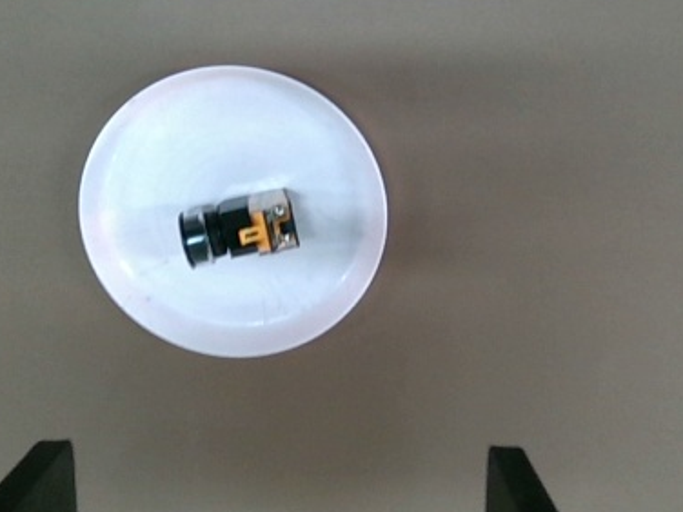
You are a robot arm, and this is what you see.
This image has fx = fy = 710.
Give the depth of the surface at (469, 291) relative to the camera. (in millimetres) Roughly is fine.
462

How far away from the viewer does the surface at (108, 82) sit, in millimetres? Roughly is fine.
408

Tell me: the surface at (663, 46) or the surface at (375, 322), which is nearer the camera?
surface at (663, 46)

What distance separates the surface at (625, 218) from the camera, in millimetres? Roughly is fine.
446

